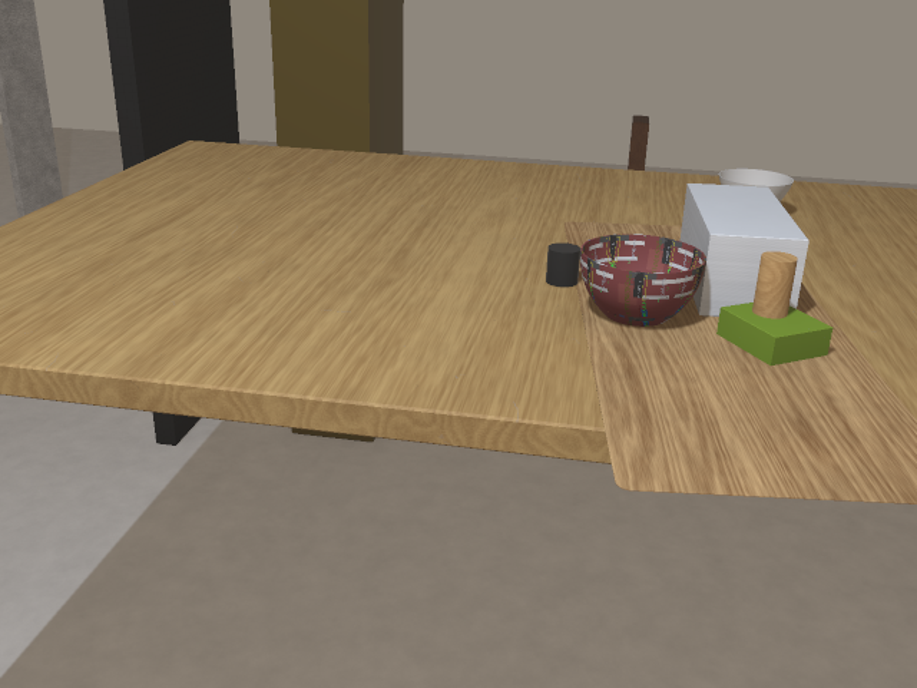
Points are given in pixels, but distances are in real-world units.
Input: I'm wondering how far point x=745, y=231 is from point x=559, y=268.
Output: About 18.1 cm.
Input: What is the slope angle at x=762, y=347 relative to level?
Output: About 90°.
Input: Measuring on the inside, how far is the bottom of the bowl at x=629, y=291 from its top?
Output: About 5.7 cm.
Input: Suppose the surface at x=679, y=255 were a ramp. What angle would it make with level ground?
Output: About 83°.
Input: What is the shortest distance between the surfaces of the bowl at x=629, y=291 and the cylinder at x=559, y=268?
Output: About 3.3 cm.
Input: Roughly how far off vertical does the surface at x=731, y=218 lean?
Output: About 90°.
